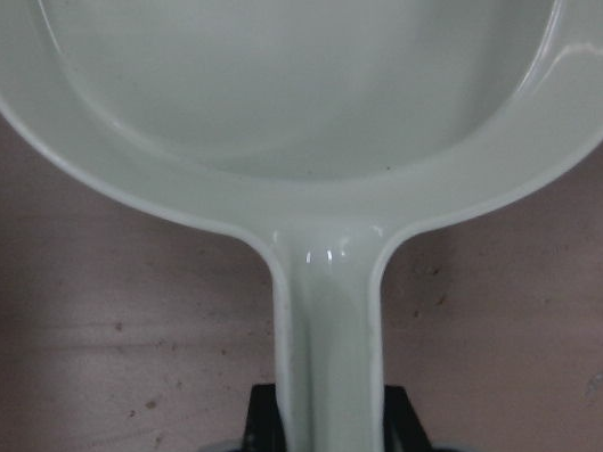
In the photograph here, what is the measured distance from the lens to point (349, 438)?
0.15 metres

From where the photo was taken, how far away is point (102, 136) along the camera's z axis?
0.610 feet

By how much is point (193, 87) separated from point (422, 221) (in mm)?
110

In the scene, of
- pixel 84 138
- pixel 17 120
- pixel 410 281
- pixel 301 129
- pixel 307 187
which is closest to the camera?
pixel 17 120

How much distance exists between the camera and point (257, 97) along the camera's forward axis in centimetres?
21.7

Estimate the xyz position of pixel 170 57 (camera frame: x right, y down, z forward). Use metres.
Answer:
(-0.052, -0.067, 0.210)

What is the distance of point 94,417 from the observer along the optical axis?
0.24m

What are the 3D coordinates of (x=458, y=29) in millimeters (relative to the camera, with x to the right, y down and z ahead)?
(64, -80, 217)

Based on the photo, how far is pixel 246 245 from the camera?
0.23 metres

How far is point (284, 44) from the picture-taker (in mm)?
214

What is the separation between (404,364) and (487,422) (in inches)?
2.09

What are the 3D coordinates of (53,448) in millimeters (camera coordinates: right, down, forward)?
(-117, 104, 245)

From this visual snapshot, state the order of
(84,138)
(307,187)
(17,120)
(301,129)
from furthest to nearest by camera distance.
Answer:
(301,129)
(307,187)
(84,138)
(17,120)

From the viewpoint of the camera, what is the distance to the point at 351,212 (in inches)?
6.84

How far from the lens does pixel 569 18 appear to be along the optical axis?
7.94 inches

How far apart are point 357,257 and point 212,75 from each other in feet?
0.34

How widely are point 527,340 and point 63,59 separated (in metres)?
0.23

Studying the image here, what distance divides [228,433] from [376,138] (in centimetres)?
15.3

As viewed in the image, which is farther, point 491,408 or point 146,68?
point 491,408

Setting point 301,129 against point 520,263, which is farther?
point 520,263

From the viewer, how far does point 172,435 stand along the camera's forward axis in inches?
9.77

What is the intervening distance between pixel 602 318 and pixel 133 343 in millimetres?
217

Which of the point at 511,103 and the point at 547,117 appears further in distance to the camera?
the point at 511,103
